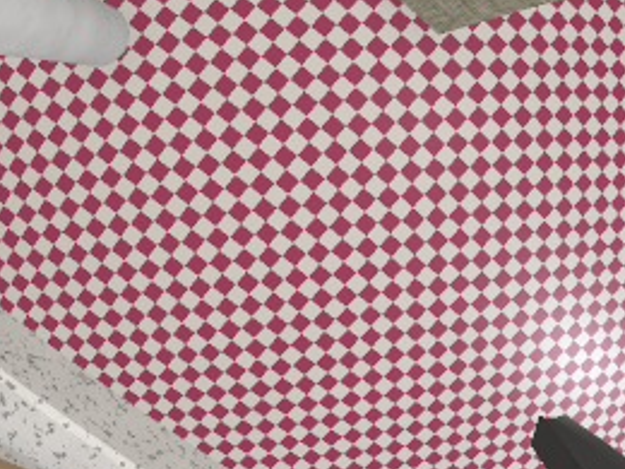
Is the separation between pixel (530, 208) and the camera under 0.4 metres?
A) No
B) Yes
A) No

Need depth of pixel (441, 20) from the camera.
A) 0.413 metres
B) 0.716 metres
B) 0.716 metres

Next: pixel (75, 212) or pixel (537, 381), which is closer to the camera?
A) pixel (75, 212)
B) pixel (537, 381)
A) pixel (75, 212)

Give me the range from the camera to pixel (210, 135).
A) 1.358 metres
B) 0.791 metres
B) 0.791 metres

